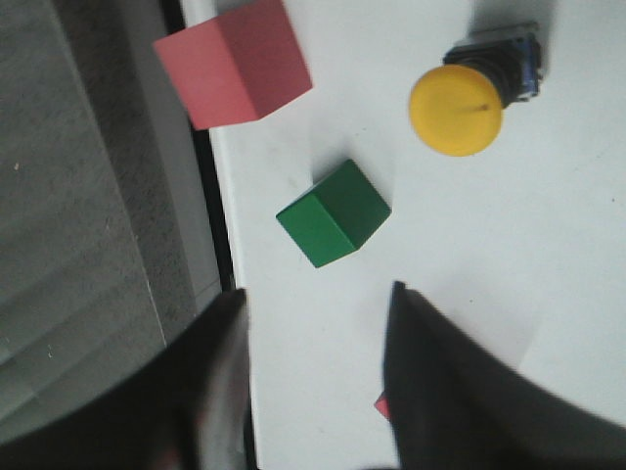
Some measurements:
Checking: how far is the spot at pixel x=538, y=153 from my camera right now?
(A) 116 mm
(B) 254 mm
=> (B)
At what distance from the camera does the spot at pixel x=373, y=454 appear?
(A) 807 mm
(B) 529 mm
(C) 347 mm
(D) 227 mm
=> (B)
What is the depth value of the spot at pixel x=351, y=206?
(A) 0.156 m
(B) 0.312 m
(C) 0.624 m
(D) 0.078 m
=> (B)
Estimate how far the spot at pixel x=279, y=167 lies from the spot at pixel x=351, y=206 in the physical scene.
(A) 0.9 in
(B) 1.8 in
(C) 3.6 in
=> (C)
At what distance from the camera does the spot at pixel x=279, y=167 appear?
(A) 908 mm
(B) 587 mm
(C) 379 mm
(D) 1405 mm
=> (C)
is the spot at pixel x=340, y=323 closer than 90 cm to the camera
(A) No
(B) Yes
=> (B)
